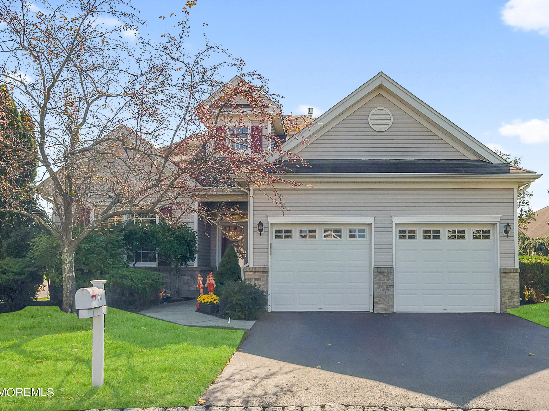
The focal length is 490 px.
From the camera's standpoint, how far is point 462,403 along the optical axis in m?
5.84

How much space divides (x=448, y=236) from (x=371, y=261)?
2.11 metres

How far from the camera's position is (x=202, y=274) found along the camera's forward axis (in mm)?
16969

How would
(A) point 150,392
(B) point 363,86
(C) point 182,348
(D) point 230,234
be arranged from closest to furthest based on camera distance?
(A) point 150,392 < (C) point 182,348 < (B) point 363,86 < (D) point 230,234

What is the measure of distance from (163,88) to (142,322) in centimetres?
487

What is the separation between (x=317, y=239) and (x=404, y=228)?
2291 mm

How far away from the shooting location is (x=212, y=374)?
6.68m

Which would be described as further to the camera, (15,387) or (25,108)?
(25,108)

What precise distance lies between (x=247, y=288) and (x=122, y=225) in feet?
15.5

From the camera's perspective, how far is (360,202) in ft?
42.1

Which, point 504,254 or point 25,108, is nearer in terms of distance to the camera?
point 25,108

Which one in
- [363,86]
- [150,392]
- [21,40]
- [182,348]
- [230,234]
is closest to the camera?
[150,392]

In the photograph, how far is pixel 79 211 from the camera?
1149cm

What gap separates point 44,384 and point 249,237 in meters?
7.06

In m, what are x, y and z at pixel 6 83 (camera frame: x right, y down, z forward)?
(-5.31, -2.43, 9.72)

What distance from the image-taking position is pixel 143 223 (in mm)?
14193

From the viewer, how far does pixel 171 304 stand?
47.0ft

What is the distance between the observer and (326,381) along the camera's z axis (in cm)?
667

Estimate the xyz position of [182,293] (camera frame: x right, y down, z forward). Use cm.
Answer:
(-305, 292, 1623)

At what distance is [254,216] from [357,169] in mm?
2937

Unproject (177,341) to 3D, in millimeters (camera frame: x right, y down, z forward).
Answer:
(-1707, 2397, 8650)

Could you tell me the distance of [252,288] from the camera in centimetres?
1163

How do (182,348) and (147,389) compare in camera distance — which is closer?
(147,389)
